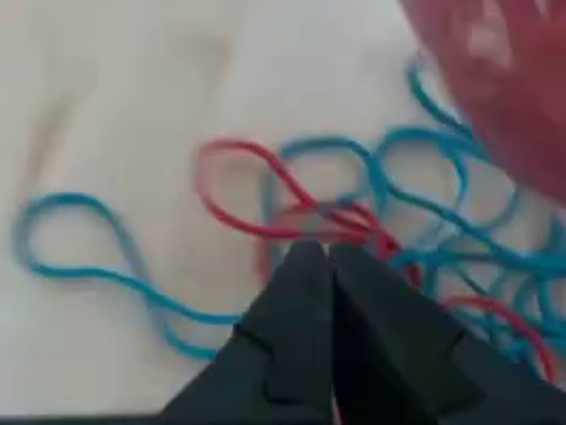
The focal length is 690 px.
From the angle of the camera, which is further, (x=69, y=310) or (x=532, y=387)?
(x=69, y=310)

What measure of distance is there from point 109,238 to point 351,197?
76mm

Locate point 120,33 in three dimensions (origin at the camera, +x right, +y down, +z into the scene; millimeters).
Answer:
(-57, -63, 238)

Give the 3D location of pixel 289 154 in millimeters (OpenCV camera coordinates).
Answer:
(2, -19, 228)

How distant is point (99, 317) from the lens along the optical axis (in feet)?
0.636

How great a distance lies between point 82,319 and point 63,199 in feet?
0.122

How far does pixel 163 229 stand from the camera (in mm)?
208

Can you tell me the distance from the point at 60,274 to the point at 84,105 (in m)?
0.058

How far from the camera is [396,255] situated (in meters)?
0.217

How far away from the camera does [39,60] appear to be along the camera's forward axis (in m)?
0.226

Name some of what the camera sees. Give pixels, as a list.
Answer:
- red strand (321, 225)

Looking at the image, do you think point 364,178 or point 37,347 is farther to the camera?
point 364,178

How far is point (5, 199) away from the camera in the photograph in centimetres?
20.3

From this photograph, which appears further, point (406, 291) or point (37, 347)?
point (37, 347)

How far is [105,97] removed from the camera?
22.5 centimetres

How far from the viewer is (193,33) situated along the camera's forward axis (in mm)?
243

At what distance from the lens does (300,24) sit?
254 millimetres

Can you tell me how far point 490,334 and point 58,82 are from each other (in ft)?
0.516
